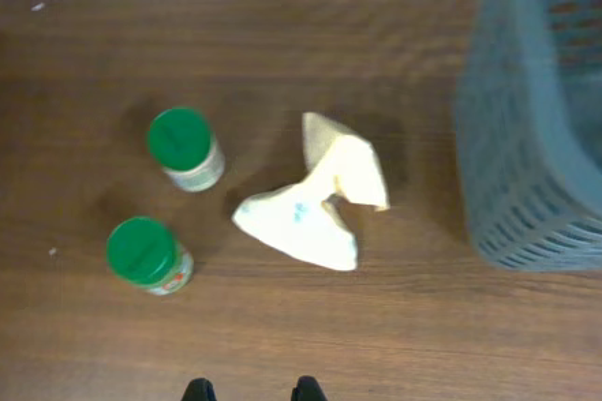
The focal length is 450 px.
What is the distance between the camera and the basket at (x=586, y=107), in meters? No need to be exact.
roughly 0.49 m

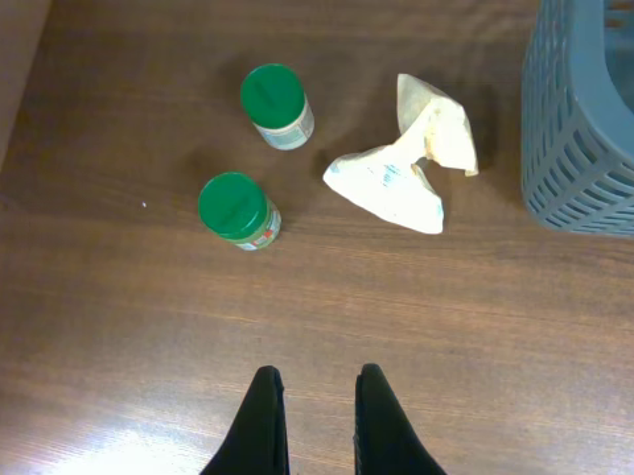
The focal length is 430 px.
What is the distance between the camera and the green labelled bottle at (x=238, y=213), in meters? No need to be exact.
roughly 0.43 m

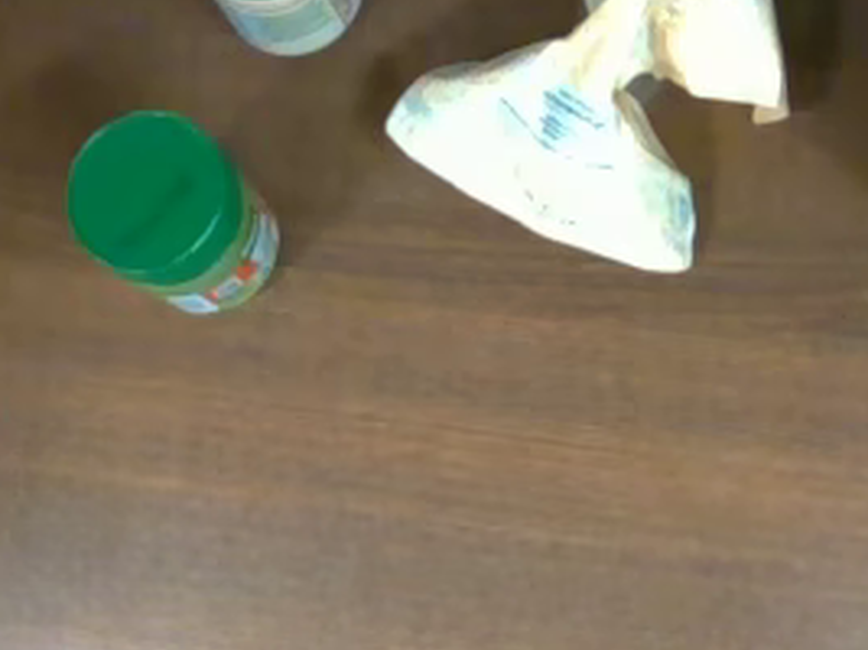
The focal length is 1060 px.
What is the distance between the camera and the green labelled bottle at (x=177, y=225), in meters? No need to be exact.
roughly 0.41 m

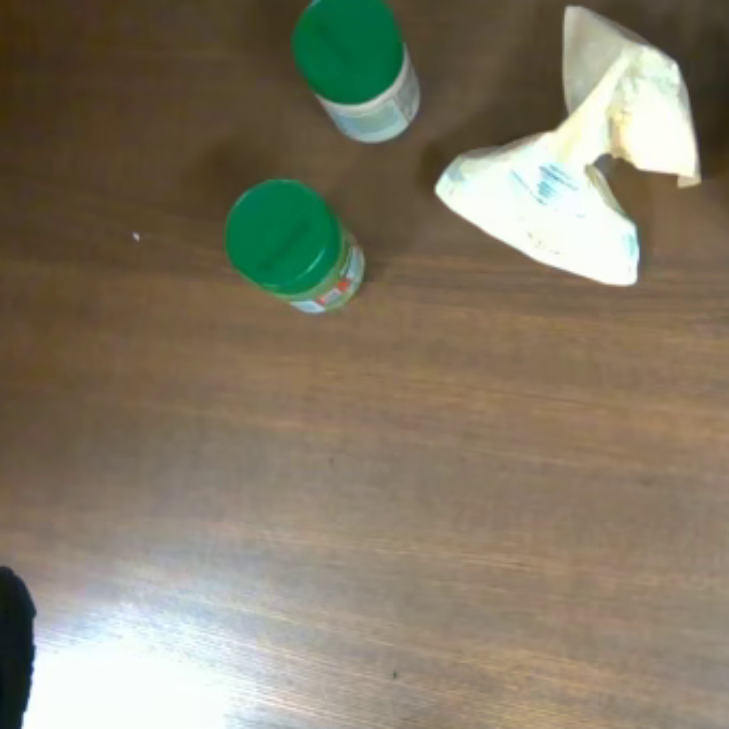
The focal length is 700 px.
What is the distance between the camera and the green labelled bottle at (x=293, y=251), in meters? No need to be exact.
roughly 0.41 m

